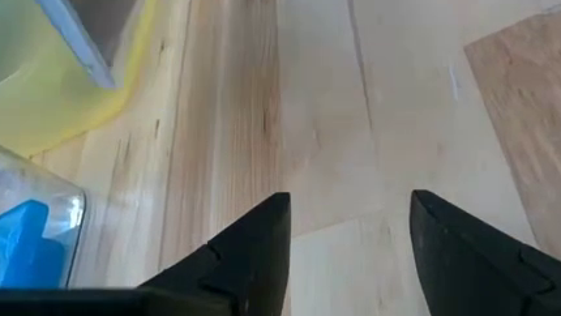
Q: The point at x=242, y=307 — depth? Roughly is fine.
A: 6 cm, roughly.
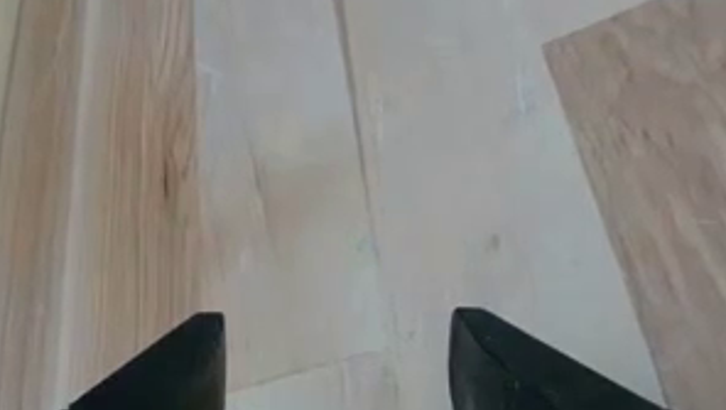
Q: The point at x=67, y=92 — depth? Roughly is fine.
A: 25 cm, roughly.
